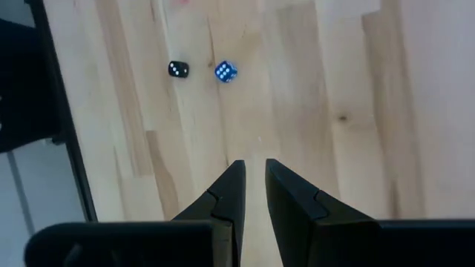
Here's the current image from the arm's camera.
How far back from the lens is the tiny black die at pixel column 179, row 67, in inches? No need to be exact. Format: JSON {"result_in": 8}
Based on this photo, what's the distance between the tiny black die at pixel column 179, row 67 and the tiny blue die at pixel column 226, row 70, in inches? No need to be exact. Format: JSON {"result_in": 2}
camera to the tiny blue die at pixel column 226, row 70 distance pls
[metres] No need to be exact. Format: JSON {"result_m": 0.20}
